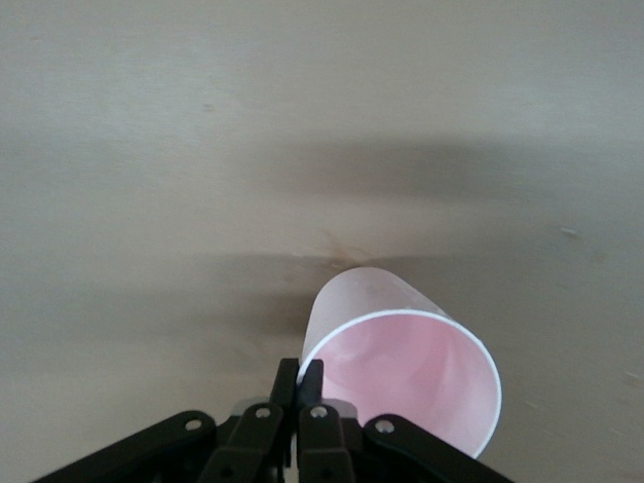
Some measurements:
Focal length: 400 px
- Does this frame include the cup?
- yes
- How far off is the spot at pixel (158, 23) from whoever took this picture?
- 20.0 centimeters
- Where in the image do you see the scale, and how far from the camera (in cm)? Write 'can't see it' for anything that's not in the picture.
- can't see it
